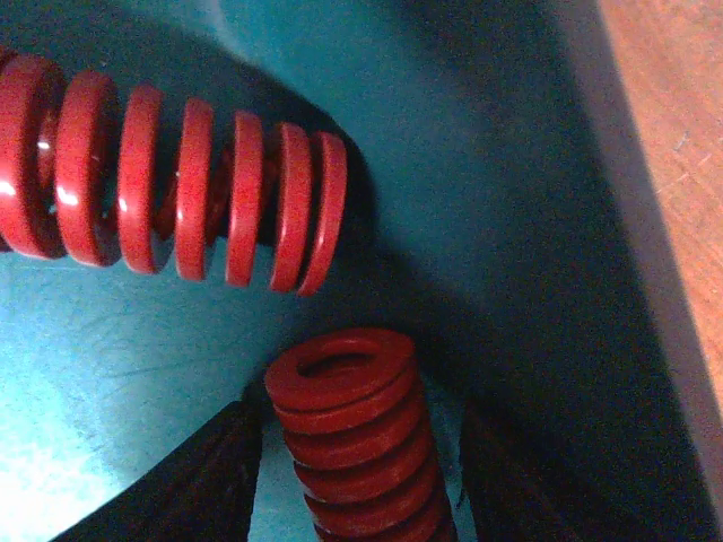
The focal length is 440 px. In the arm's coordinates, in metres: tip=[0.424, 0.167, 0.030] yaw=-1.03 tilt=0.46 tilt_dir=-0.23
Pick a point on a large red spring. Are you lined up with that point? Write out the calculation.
Large red spring: at (345, 390)
Spot straight below the gripper: (361, 420)
Offset right in the picture ~ -0.009 m
Offset up in the picture ~ 0.016 m
Picture right, in the arm's axes = (cos(yaw), sin(yaw)) = (cos(-1.03), sin(-1.03)) = (0.515, -0.857)
Picture up, in the arm's axes = (-sin(yaw), cos(yaw)) = (0.857, 0.515)
Move = offset right * picture right + offset up * picture up = -0.009 * (0.515, -0.857) + 0.016 * (0.857, 0.515) = (0.009, 0.016) m
Goal = tip + move = (0.424, 0.167) + (0.009, 0.016) = (0.433, 0.183) m
Distance to move = sqrt(0.009**2 + 0.016**2) = 0.018 m
Lined up (within 0.02 m)? 0.018 < 0.02, so yes
